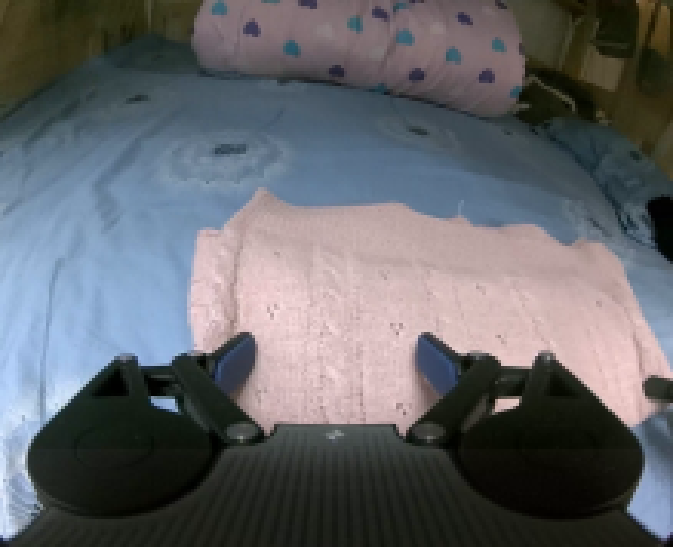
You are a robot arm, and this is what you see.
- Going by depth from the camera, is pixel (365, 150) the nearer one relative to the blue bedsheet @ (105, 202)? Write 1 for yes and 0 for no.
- 0
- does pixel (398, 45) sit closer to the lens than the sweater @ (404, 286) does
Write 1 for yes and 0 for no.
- 0
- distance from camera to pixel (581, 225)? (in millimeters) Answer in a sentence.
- The distance from the camera to pixel (581, 225) is 380 millimeters.
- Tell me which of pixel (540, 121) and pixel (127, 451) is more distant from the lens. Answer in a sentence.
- Comparing pixel (127, 451) and pixel (540, 121), the more distant object is pixel (540, 121).
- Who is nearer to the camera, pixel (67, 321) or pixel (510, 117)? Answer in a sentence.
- Depth-wise, of pixel (67, 321) and pixel (510, 117), the nearer is pixel (67, 321).
